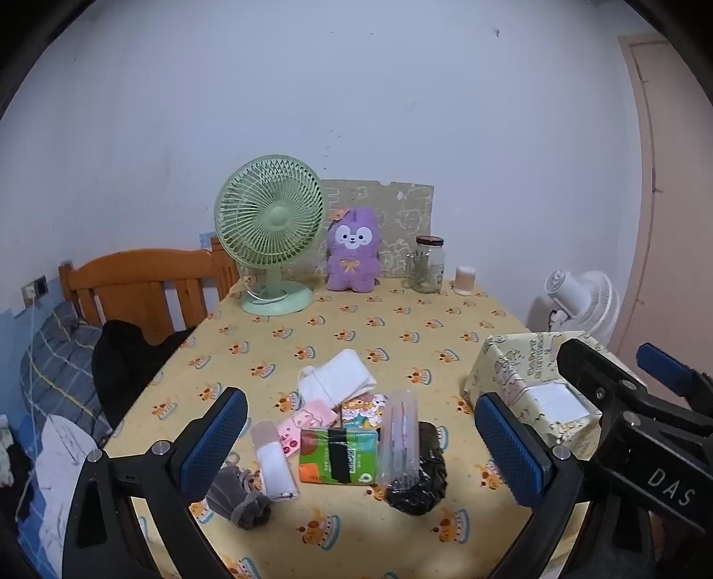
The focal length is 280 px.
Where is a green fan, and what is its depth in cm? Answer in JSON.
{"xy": [271, 204], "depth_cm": 43.4}
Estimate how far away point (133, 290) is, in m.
0.718
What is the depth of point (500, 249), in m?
0.777
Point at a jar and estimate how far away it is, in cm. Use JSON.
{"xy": [424, 264], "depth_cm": 67.3}
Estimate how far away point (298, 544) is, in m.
0.165
